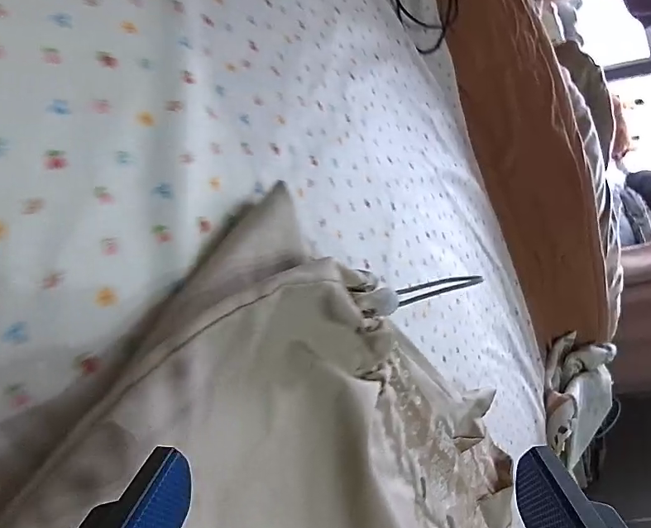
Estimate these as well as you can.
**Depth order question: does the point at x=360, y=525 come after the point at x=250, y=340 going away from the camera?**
yep

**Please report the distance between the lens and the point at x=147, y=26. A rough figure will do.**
0.21 m

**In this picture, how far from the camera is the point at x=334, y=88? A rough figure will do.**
0.39 m

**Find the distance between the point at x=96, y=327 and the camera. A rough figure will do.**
0.16 m

